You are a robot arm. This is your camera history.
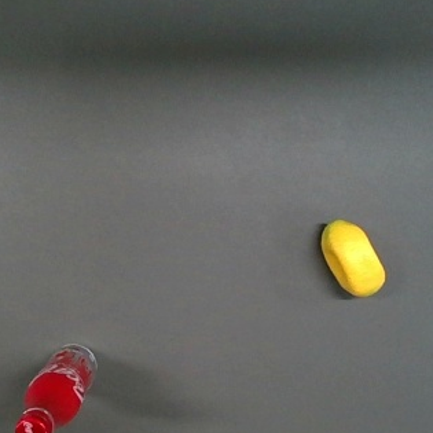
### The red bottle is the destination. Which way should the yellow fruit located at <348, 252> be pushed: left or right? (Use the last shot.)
left

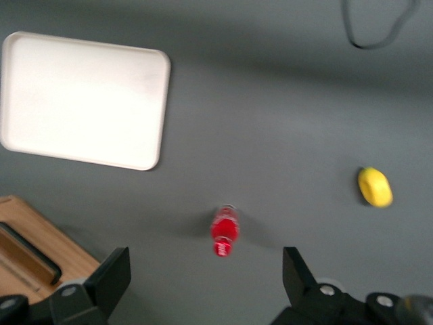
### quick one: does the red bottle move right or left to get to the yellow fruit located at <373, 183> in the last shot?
right

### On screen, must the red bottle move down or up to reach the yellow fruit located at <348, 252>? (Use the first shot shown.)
up

